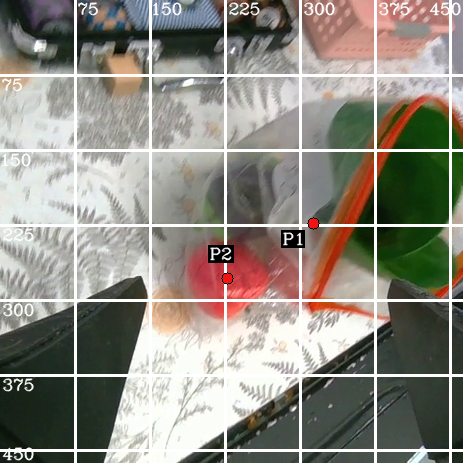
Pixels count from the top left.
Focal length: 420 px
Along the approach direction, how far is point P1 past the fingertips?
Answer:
approx. 2.7 inches
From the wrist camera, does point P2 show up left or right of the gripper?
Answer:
left
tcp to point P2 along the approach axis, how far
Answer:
approx. 4.1 inches
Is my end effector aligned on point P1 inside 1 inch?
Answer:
no
